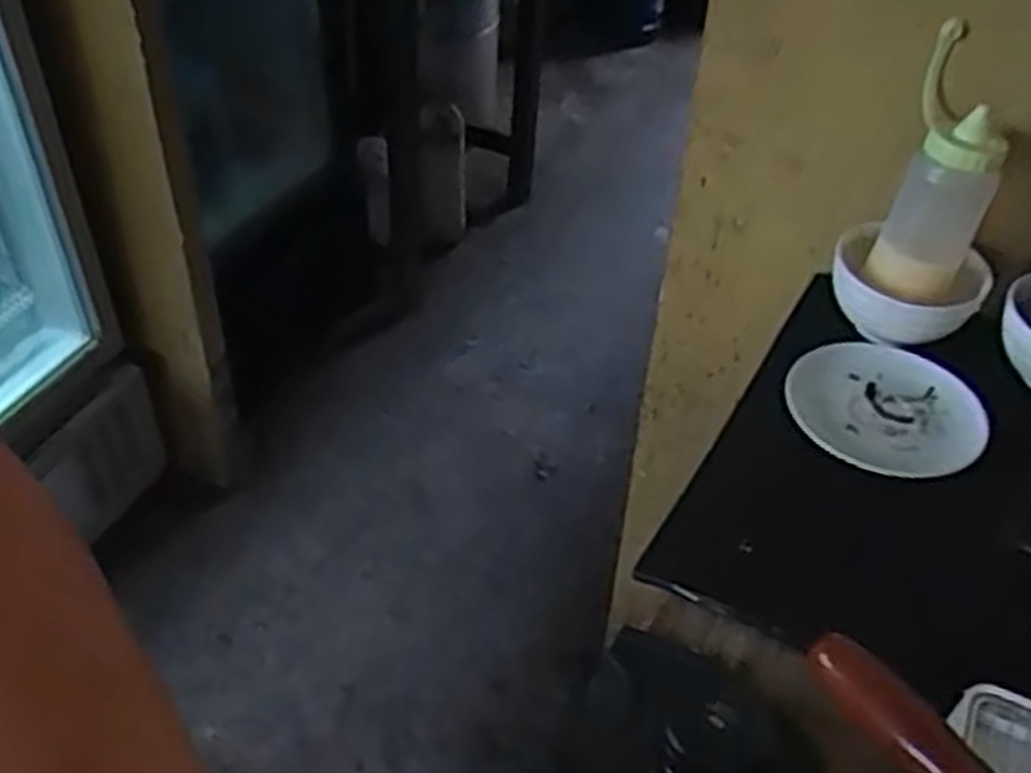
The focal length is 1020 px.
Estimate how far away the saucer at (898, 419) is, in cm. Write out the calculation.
Edge pixels: (783, 381), (989, 439)
Real size ≈ 17.3 cm
Size in the image = √((989 − 783)² + (439 − 381)²) = 214 px
Distance = focal length × real size ÷ size in the image = 1020 × 17.3 ÷ 214 = 82.5 cm
